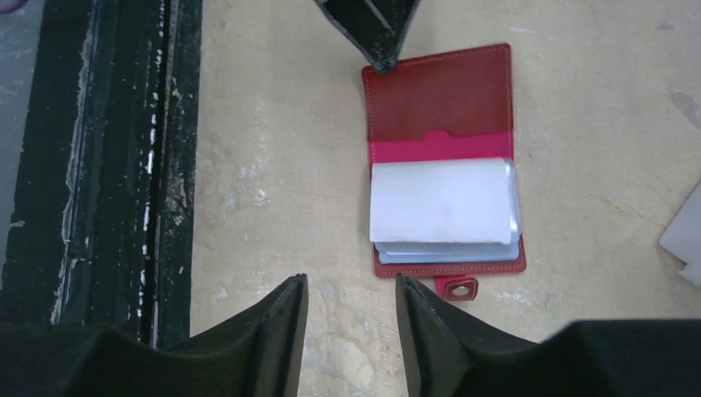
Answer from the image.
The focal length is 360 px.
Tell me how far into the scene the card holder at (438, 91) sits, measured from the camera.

Around 25.7 cm

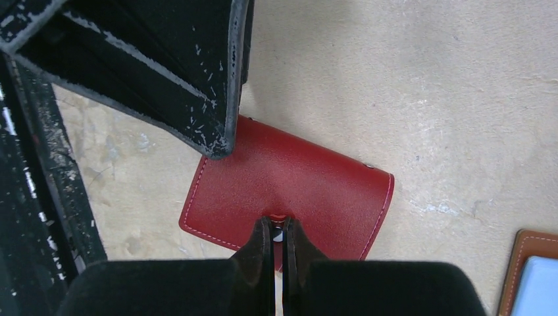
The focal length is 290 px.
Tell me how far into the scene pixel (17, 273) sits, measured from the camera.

Around 21.2 cm

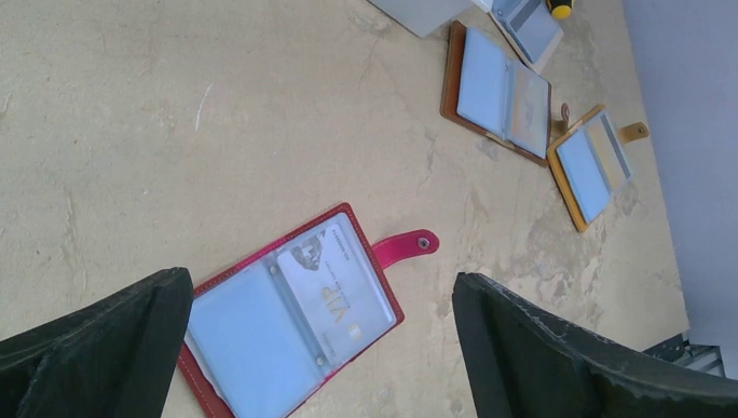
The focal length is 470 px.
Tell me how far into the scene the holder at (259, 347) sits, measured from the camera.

Around 29.5 cm

